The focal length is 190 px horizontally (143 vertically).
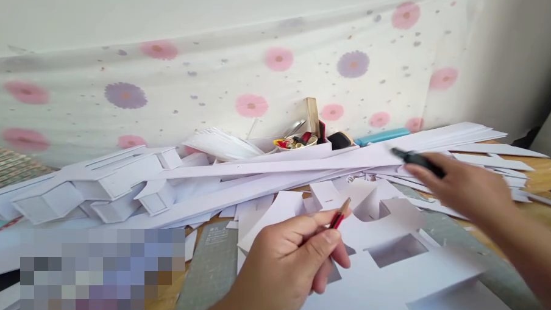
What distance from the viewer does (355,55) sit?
449mm

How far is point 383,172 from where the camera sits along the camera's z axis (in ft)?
1.50

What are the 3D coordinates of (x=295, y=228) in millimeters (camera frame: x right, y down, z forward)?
(19, 82, 177)

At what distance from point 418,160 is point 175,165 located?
1.723ft

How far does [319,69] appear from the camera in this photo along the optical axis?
0.47 metres

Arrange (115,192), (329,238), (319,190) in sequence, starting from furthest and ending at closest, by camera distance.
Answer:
1. (115,192)
2. (319,190)
3. (329,238)

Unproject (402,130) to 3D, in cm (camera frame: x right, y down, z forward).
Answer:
(42.5, -10.6, 57.9)

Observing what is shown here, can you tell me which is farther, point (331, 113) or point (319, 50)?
point (331, 113)

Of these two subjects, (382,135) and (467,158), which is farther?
(382,135)

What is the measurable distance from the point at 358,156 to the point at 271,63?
40.1 centimetres

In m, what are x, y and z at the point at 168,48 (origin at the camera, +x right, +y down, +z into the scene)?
(-0.244, -0.327, 0.428)

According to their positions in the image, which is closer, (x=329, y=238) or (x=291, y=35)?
(x=329, y=238)

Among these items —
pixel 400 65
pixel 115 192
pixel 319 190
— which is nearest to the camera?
pixel 319 190

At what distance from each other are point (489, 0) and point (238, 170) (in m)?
0.86

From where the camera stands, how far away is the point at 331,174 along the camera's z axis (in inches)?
18.87

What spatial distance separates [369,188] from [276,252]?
251 mm

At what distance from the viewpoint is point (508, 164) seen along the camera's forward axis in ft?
1.28

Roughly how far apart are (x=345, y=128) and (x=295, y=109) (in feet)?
0.63

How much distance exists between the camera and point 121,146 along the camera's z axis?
63.3cm

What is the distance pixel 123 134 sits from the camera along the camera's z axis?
24.24 inches

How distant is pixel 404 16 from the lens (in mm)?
379

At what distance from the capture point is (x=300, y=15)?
1.268 ft

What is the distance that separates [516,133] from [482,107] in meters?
0.28
